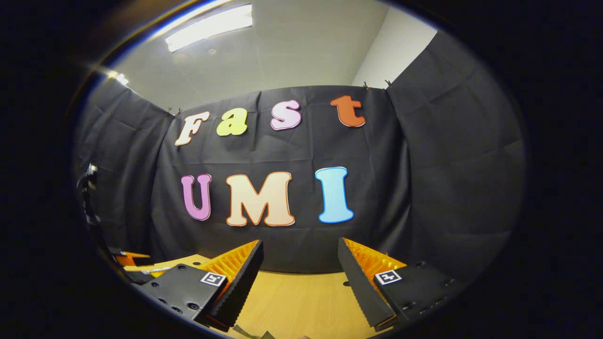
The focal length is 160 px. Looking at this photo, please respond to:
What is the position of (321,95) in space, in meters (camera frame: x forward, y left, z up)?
(0.889, -0.140, 0.593)

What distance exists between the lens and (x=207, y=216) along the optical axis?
706 mm

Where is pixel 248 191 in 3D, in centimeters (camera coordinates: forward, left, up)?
(74.8, 27.5, -11.0)

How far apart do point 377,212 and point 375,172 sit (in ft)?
0.792

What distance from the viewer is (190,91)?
66.73 inches

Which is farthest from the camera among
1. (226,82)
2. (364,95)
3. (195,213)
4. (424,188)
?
(226,82)

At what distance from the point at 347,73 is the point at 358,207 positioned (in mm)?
2214

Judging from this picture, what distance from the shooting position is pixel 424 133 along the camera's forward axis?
611mm

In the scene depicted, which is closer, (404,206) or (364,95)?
(404,206)

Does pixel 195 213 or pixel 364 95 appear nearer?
pixel 195 213

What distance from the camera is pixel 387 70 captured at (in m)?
0.949

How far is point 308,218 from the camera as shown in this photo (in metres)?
0.714

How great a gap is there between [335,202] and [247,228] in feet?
1.574

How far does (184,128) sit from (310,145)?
1.024 meters

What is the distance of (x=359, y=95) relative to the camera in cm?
88.5

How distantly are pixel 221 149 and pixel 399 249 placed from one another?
131.1cm

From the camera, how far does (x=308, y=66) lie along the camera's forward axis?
1613 mm

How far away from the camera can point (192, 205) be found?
72.3 cm

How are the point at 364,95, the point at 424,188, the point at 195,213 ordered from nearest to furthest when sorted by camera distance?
the point at 424,188 < the point at 195,213 < the point at 364,95

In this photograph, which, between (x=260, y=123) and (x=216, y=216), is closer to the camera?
(x=216, y=216)

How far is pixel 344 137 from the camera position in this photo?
82.0 cm

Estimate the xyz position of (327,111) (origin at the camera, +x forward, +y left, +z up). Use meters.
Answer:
(0.857, -0.164, 0.433)

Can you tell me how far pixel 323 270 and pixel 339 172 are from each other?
0.604 meters
